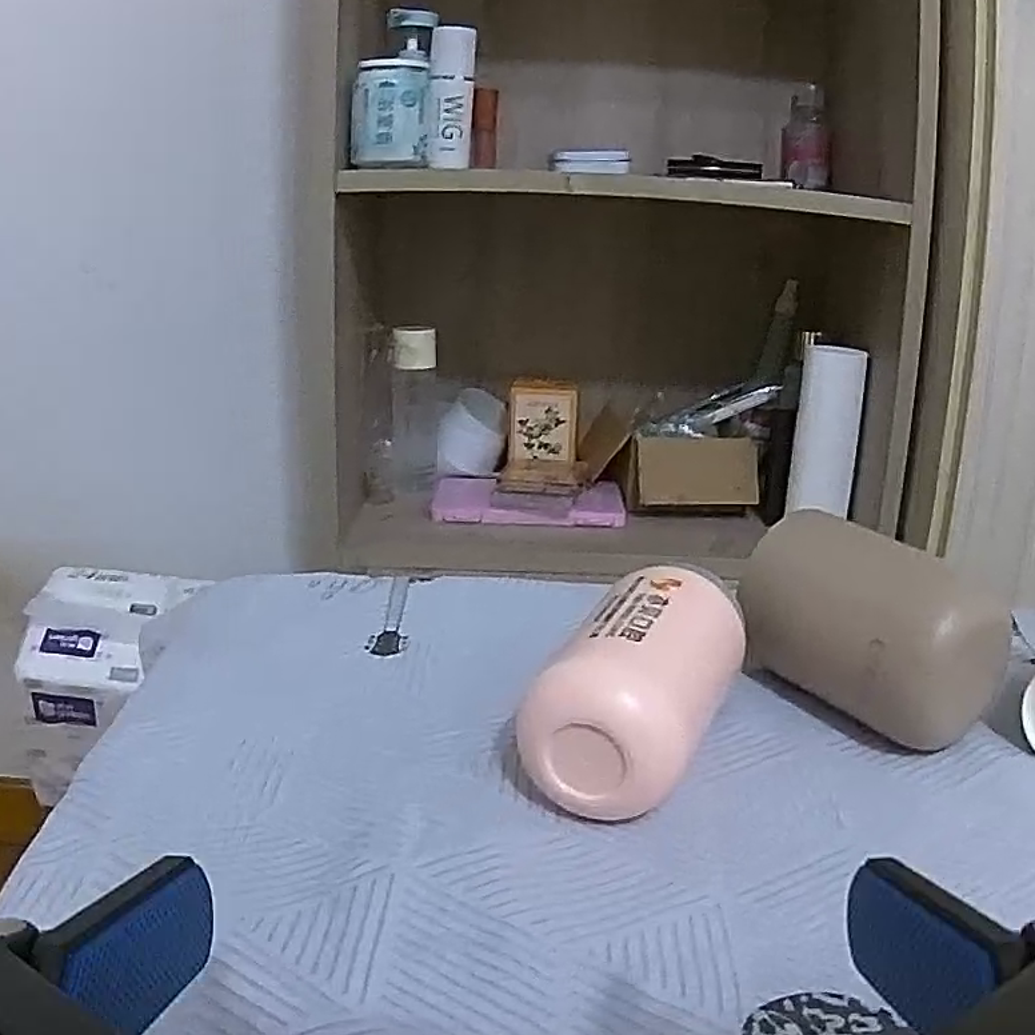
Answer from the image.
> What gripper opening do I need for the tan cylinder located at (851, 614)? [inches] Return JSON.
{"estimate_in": 2.8}
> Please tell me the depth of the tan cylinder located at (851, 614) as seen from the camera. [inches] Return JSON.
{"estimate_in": 14.7}
